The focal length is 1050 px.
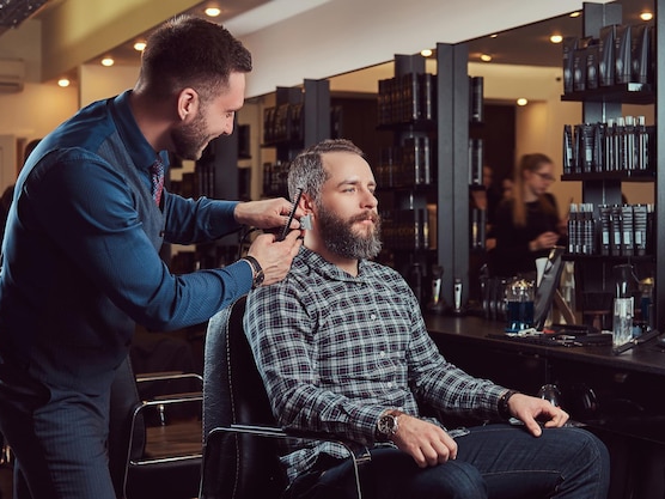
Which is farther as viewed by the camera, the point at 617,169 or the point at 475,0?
the point at 475,0

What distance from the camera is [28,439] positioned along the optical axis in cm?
205

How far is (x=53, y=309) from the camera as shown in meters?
2.02

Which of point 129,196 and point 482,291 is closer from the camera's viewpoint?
point 129,196

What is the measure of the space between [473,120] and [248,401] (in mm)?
3181

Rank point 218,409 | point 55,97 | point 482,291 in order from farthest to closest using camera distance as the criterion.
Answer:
point 55,97, point 482,291, point 218,409

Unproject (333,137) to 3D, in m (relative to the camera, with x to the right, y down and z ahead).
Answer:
(0.00, -0.77, 7.18)

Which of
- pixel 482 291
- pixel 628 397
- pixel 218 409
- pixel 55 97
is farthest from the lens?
pixel 55 97

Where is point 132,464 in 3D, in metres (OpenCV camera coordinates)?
(-0.66, 0.70, 3.45)

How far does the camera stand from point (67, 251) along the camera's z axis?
1965mm

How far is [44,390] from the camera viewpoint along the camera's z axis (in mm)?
2042

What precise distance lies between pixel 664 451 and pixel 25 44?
9822mm

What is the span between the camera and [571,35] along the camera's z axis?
508 centimetres

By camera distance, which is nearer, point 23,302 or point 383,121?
point 23,302

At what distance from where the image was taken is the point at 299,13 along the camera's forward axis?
8.01 metres

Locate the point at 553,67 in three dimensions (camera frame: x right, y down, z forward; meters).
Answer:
(1.11, -0.91, 5.29)

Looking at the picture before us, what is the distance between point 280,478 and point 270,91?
237 inches

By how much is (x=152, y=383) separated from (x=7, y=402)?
6.77 feet

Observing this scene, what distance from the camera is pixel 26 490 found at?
2174 mm

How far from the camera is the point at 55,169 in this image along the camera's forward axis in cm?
194

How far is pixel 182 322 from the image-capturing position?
2025 mm

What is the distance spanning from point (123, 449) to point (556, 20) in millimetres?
3054

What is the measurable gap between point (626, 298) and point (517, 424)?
1.25 meters
